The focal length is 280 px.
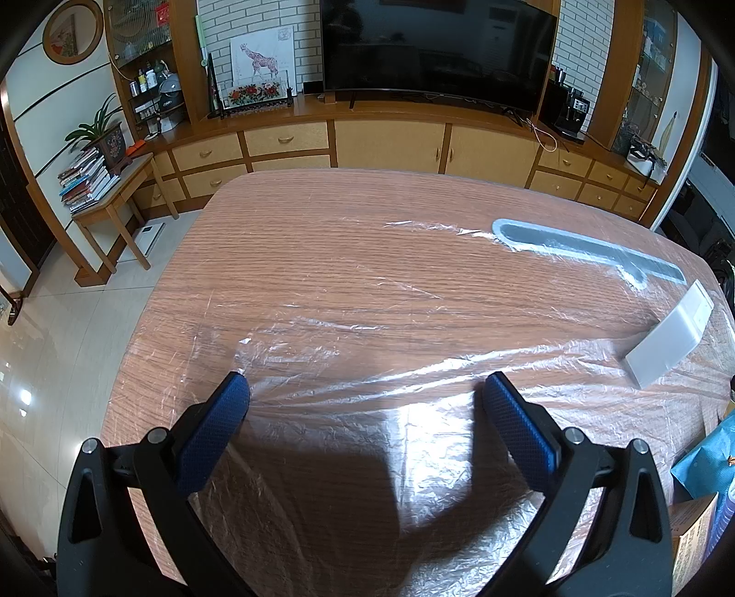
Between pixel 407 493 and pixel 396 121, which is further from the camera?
pixel 396 121

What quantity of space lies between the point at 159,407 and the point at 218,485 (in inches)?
2.06

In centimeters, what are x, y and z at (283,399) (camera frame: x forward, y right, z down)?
(11.7, -3.6, 4.3)

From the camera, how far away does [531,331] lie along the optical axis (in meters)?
0.135

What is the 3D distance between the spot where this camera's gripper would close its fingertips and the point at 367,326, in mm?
24

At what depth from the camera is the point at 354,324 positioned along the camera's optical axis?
13.9 cm

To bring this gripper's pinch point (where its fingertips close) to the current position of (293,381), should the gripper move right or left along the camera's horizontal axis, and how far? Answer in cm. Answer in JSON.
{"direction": "left", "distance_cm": 3.2}

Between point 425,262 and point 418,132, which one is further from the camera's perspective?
point 418,132

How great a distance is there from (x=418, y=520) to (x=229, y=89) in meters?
1.777

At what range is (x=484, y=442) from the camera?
0.342 ft

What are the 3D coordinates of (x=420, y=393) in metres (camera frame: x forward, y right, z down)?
(0.119, 0.024, 0.040)

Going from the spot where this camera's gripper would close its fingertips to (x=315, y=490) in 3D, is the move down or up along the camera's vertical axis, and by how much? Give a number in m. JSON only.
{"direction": "down", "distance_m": 0.041}

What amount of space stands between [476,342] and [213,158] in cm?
159.2

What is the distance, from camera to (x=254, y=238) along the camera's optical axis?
0.176 metres

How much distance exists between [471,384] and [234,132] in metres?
1.496

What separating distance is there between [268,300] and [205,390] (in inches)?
2.31

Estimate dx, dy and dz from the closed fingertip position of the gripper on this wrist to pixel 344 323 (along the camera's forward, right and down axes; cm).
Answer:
(0.9, -1.0, -2.4)

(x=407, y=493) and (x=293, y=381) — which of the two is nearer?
(x=407, y=493)

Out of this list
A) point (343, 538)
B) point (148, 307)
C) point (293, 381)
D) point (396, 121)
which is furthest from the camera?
point (396, 121)

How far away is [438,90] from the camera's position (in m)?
1.131

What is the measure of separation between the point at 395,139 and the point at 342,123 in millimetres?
270

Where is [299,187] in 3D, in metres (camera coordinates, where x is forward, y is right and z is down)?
(0.209, -0.052, -0.091)

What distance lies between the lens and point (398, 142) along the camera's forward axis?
122.1 cm

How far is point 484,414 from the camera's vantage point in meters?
0.112

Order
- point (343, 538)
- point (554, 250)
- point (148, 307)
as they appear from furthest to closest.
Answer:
point (554, 250)
point (148, 307)
point (343, 538)

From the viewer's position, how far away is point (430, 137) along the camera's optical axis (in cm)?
119.6

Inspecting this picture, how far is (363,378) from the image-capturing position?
0.123 metres
